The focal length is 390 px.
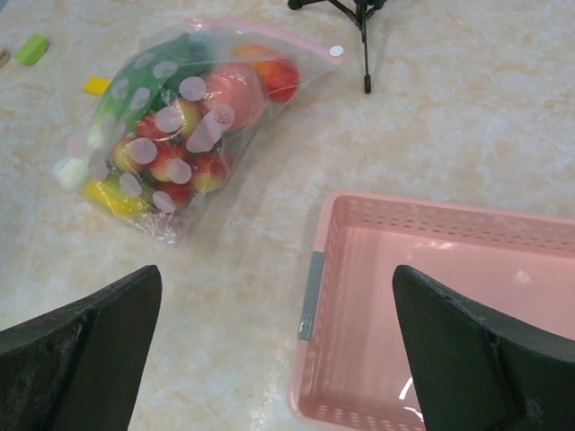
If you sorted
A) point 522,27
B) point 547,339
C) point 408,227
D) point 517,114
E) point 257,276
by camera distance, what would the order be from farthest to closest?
1. point 522,27
2. point 517,114
3. point 257,276
4. point 408,227
5. point 547,339

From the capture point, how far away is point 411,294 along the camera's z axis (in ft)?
0.418

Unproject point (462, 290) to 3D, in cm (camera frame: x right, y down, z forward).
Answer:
(18.6, 8.0, 41.2)

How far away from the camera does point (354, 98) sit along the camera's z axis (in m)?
0.512

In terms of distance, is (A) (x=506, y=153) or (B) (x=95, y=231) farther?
(B) (x=95, y=231)

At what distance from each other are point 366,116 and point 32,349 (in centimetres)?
47.9

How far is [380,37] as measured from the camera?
0.542 metres

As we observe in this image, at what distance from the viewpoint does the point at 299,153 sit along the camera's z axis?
0.493m

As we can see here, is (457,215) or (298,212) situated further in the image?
(298,212)

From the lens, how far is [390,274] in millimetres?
426

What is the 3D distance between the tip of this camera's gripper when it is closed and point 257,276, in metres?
0.302

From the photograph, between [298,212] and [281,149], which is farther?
[281,149]

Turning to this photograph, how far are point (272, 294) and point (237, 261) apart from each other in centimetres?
5.7

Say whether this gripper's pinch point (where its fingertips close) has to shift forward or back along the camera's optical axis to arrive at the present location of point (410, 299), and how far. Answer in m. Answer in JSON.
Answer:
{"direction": "back", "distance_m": 0.020}

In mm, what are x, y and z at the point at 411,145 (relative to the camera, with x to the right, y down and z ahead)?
(153, -87, 479)

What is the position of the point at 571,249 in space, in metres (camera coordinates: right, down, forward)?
(0.286, 0.034, 0.387)

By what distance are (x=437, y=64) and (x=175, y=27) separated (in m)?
0.386

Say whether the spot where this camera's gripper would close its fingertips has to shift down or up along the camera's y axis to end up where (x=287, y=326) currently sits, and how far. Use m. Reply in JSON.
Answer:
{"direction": "down", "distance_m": 0.099}

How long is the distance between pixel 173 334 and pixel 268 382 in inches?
4.68

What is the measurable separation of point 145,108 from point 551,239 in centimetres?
42.0

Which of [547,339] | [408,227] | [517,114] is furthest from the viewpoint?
[517,114]

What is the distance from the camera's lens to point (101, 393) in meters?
0.097

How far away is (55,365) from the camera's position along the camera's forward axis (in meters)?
0.078

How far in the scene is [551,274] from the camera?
0.405 metres

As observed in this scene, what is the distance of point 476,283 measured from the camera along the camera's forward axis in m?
0.412

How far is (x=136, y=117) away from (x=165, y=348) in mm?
251

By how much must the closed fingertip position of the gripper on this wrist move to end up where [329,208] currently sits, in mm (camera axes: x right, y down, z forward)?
(44, -28, 224)
